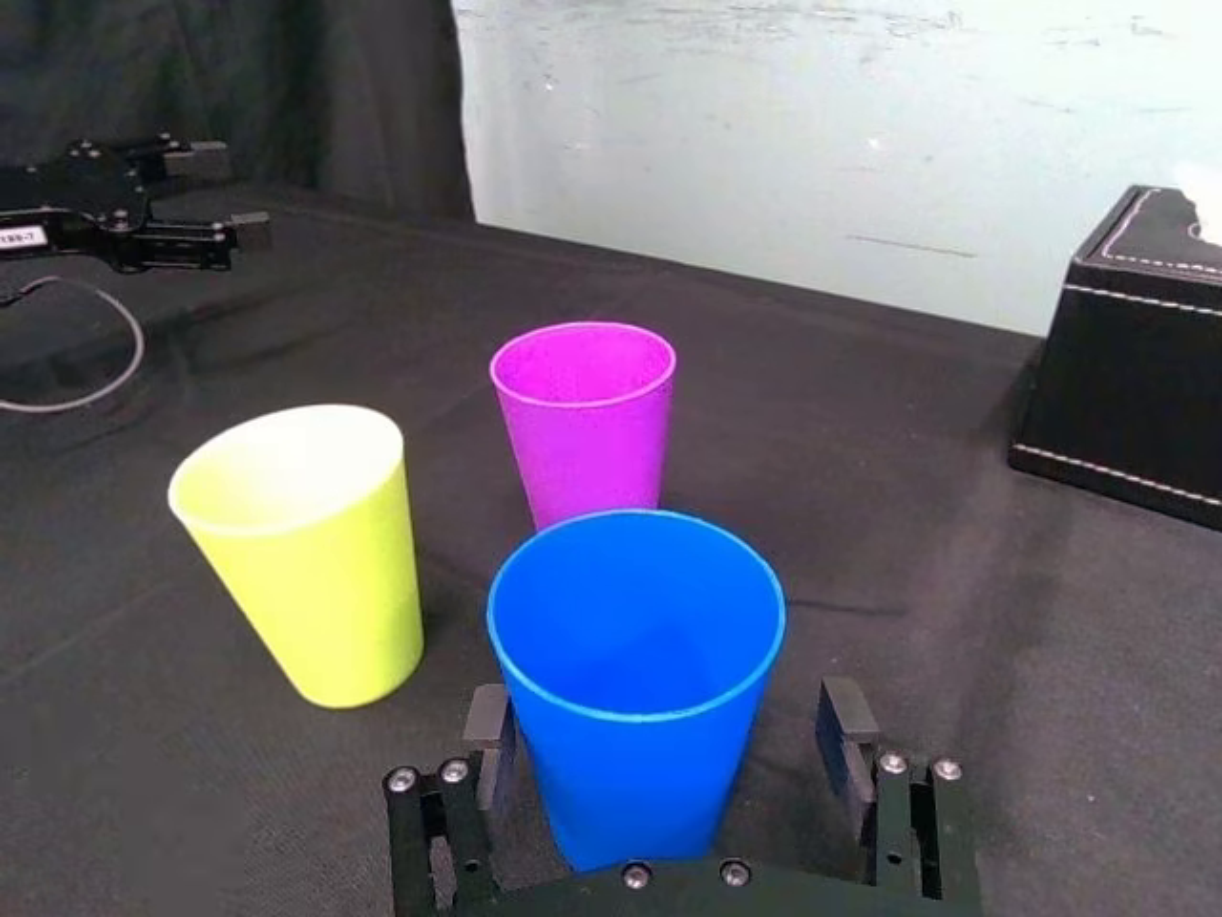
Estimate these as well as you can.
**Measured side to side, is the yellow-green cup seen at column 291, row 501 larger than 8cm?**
No

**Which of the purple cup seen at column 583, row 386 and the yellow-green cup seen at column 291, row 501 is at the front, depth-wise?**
The yellow-green cup is nearer.

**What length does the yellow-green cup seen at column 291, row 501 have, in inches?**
close to 3.7in

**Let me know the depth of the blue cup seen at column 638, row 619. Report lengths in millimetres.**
The camera is 201mm from the blue cup seen at column 638, row 619.

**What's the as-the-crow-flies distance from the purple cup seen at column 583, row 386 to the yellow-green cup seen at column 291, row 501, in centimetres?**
It's about 11.5cm.

